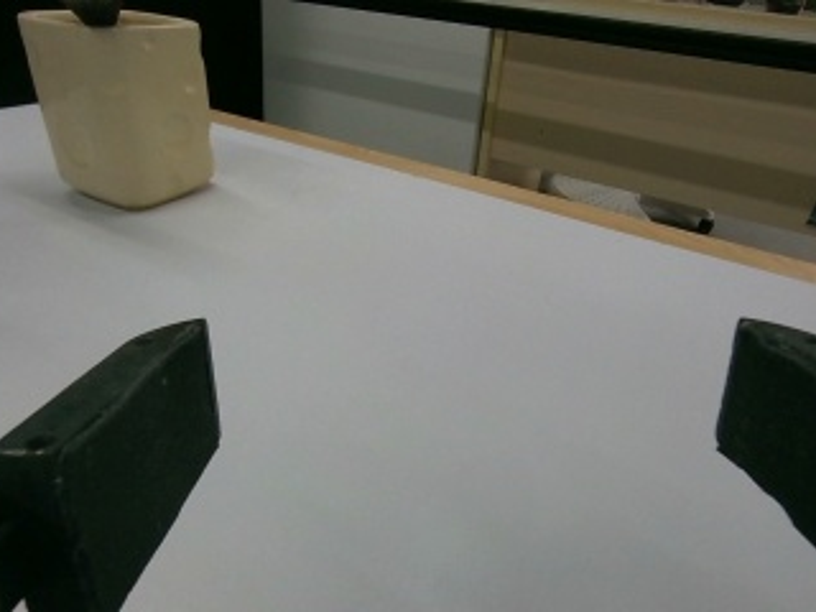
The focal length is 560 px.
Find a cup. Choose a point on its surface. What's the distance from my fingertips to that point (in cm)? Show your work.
Where the fingertips would meet: pixel (463, 338), depth ~ 11.2 cm
Cup: pixel (123, 108), depth ~ 32.4 cm
Forward = object depth - fingertip depth = 32.4 - 11.2 = 21.2 cm
Right of the fingertips ~ -18.3 cm
Down from the fingertips ~ -12.2 cm
Straight-line distance = sqrt(forward**2 + right**2 + down**2) = sqrt(21.2**2 + (-18.3)**2 + (-12.2)**2) = 30.5 cm
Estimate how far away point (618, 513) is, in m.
0.187
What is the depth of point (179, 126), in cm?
36.1
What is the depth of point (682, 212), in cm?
201.3
